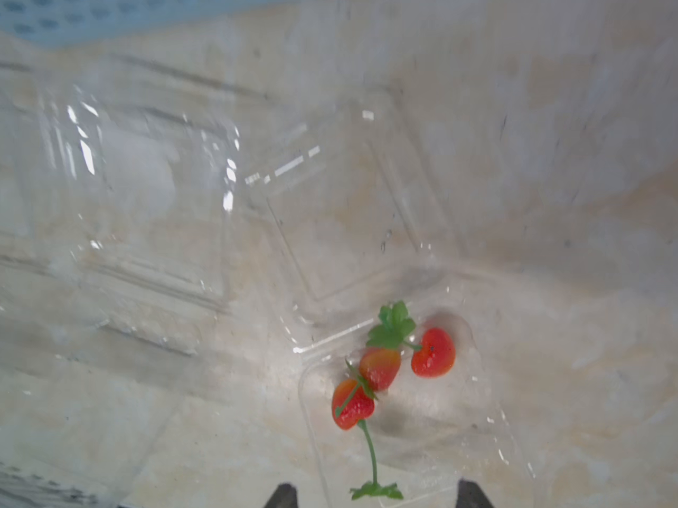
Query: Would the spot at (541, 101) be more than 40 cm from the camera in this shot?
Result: no
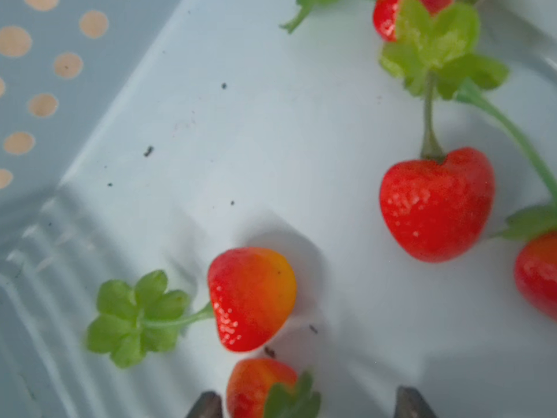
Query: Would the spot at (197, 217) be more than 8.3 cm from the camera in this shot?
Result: yes
